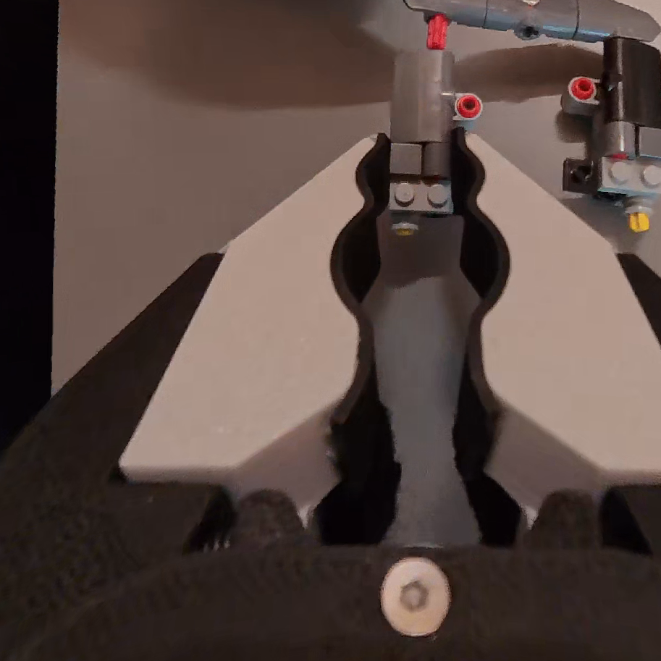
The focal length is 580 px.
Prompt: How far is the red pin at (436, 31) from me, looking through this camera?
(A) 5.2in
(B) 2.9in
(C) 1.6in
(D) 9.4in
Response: A

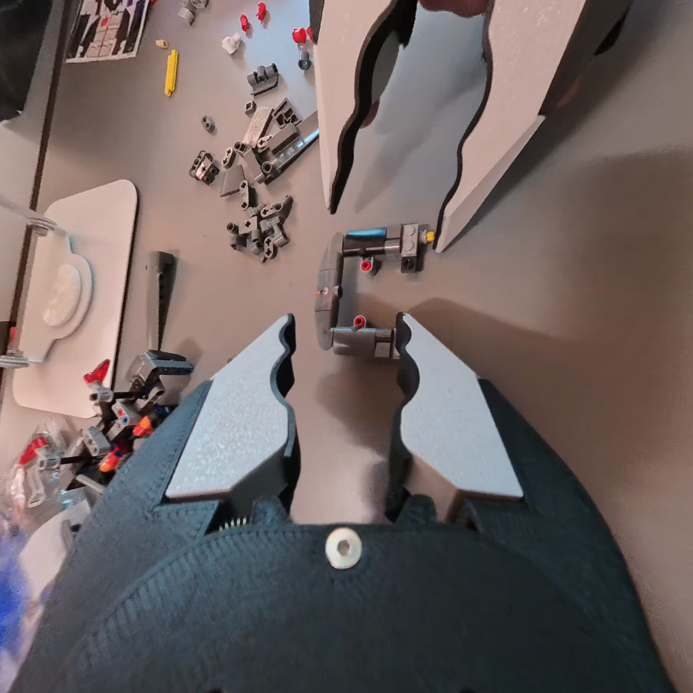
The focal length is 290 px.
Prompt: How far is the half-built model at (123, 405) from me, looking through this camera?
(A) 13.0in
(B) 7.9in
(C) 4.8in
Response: B

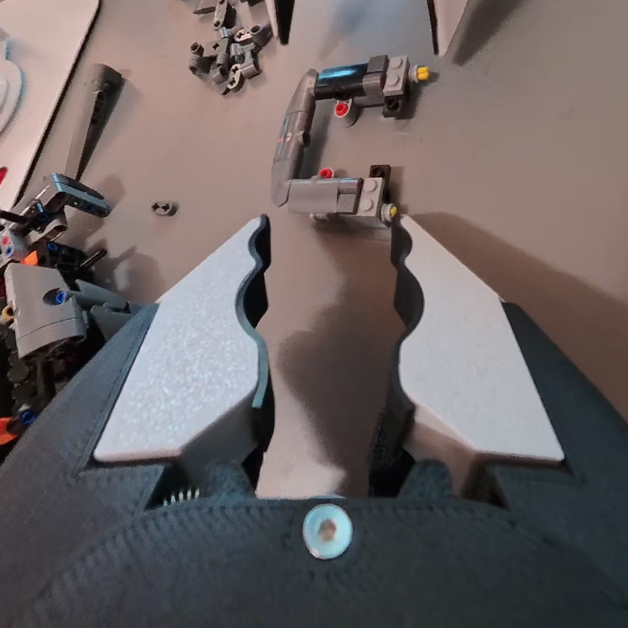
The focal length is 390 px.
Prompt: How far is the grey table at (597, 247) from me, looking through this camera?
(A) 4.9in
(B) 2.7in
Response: A

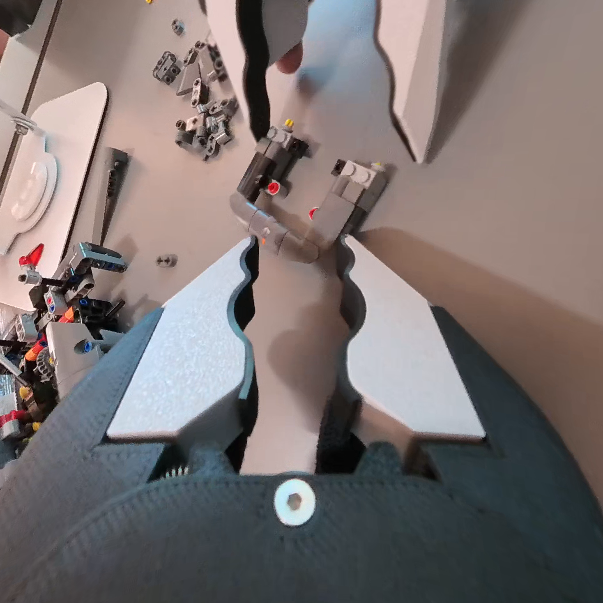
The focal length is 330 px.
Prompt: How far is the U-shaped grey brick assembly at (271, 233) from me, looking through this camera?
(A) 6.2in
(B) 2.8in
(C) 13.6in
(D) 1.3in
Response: A

